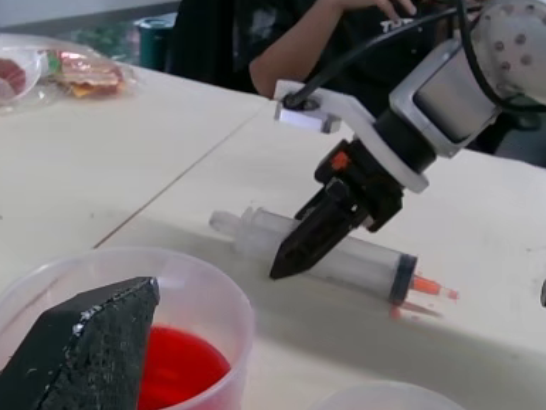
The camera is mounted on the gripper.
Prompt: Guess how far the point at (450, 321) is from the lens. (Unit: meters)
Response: The camera is 0.391 m from the point at (450, 321).

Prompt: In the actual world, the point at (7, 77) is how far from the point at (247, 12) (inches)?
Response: Roughly 20.4 in.

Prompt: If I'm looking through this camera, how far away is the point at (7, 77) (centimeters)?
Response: Estimated at 60.2 cm.

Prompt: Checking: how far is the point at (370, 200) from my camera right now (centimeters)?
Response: 36.4 cm.

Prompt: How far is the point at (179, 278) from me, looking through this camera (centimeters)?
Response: Looks like 23.7 cm.

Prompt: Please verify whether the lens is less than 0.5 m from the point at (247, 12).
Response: No

